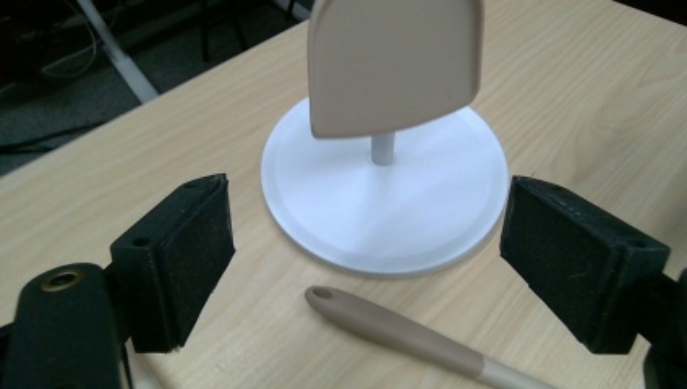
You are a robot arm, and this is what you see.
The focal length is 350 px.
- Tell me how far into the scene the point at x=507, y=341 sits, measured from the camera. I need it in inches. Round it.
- Somewhere near 9 inches.
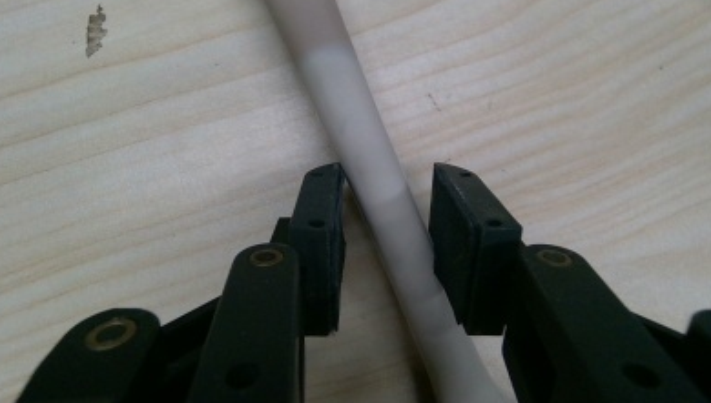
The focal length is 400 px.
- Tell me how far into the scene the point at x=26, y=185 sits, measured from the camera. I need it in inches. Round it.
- Somewhere near 4 inches.
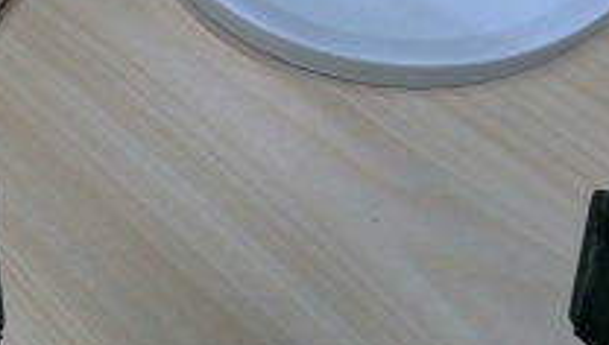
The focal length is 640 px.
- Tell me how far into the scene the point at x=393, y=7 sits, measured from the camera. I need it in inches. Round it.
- Somewhere near 9 inches.
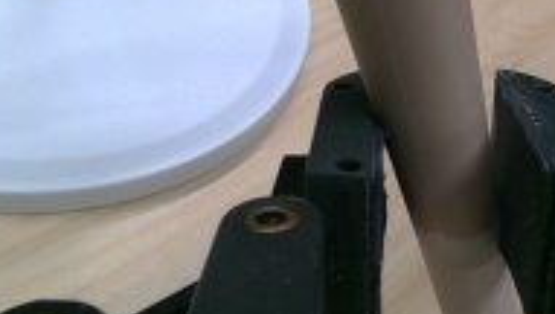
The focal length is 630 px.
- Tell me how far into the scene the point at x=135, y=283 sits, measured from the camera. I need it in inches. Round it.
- Somewhere near 8 inches.
